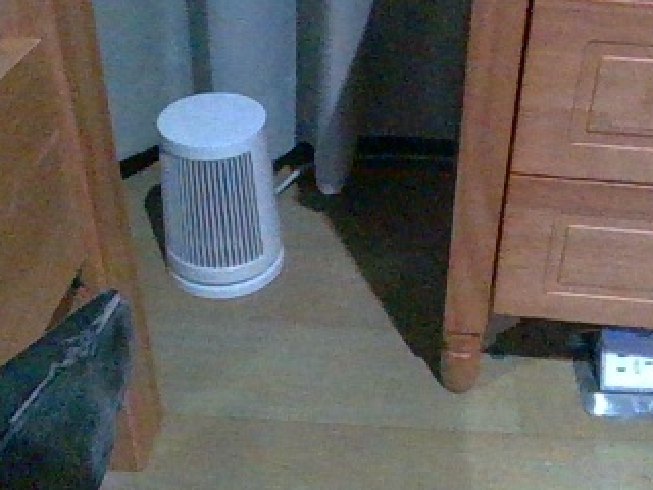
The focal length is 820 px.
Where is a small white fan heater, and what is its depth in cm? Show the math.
Location: (221, 194)
Endpoints: (204, 92), (230, 297)
Size in the image = sqrt((230 - 204)**2 + (297 - 92)**2) = 207 px
Physical size ~ 22.1 cm
Depth = focal length * physical size / size in the image = 820 * 22.1 / 207 = 87.5 cm
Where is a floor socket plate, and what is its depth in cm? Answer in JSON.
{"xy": [641, 370], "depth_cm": 73.5}
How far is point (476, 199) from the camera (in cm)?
62.7
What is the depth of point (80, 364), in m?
0.09
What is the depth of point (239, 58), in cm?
84.8
